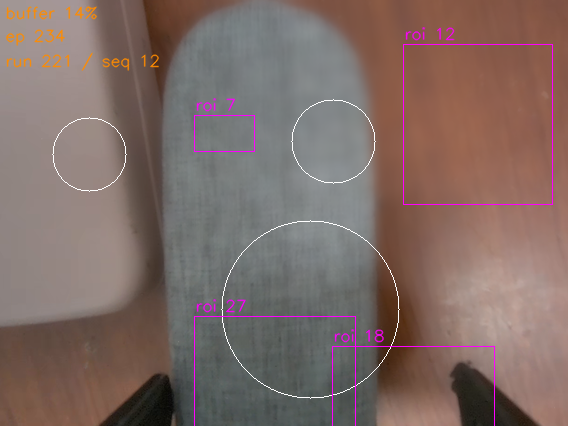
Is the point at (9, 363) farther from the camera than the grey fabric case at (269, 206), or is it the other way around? point at (9, 363)
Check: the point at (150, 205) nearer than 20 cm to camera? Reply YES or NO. YES
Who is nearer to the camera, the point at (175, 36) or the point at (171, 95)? point at (171, 95)
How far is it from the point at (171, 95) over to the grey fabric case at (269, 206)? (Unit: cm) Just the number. 4.1
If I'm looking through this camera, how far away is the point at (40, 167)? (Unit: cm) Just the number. 9.9
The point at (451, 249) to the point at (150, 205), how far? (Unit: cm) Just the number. 10.2
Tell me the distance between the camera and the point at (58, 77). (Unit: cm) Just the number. 9.6
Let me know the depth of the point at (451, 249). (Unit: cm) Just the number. 10.6
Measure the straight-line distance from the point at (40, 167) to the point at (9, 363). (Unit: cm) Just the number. 9.6
